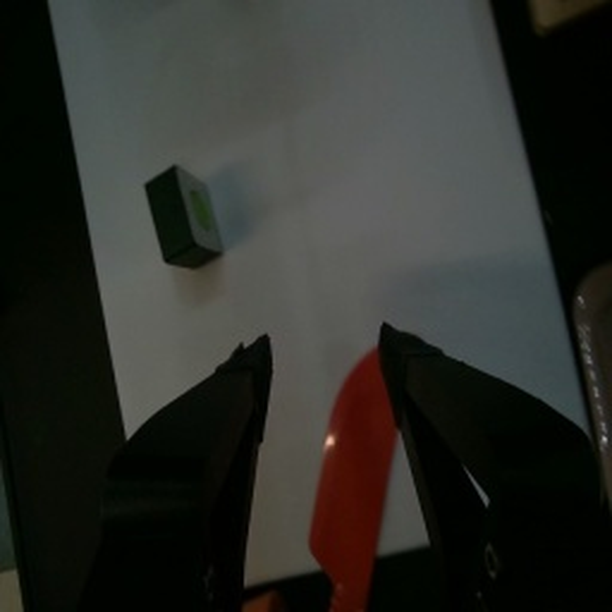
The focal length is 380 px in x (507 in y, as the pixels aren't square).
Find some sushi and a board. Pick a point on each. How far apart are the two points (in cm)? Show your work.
Sushi: at (185, 211), depth: about 21.6 cm
Board: at (359, 144), depth: about 22.3 cm
Difference in the image plane: about 10.7 cm
Depth difference = 22.3 - 21.6 = 0.7 cm
Total distance = sqrt(difference in the image plane^2 + depth difference^2) = sqrt(10.7^2 + 0.7^2) = 10.7 cm
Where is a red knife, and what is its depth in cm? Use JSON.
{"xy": [355, 469], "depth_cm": 22.0}
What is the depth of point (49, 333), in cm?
26.8
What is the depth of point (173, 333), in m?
0.25
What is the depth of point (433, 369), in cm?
10.3
